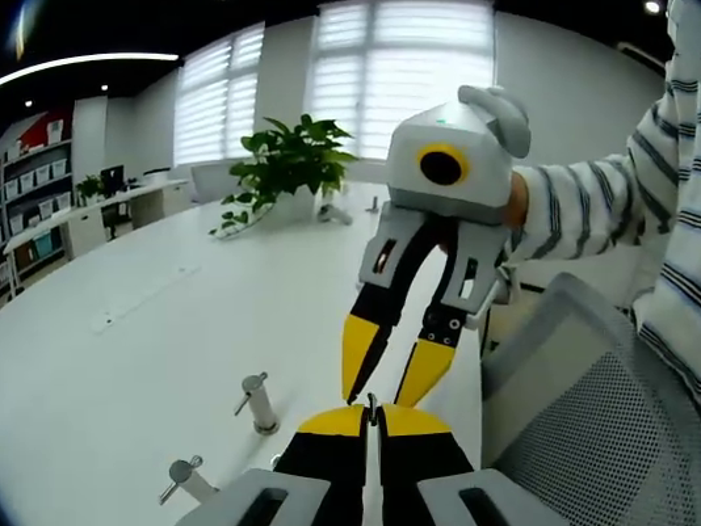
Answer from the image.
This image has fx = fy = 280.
Which is closer: the spot at x=263, y=112, the spot at x=467, y=242? Return JSON. -> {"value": "spot at x=467, y=242"}
Give an estimate of the distance between the spot at x=353, y=392 and the spot at x=235, y=396. Answer in centimeters. Return JSON. -> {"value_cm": 19.1}
How far back from the lens is the spot at x=275, y=99? Answer in centimeters. Return JSON. -> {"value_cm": 245.6}
Estimate the camera's range to the spot at x=235, y=396. Answer in centimeters. Return JSON. -> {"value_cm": 26.0}
